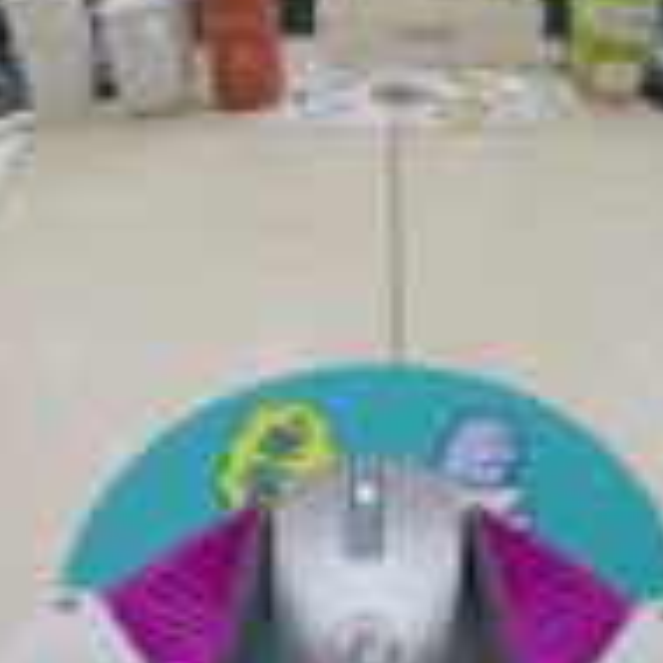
Question: Compute the depth of the point at 540,478 in camera coordinates. In metres, please.
Answer: 0.217

Question: Which is at a greater distance from the camera, the point at 422,408 or the point at 317,561?
Answer: point at 422,408

Question: Quick one: depth of the point at 150,205? In metres, please.
Answer: 0.393

Question: How far back from the lens is the point at 533,317? In metres, please.
Answer: 0.286

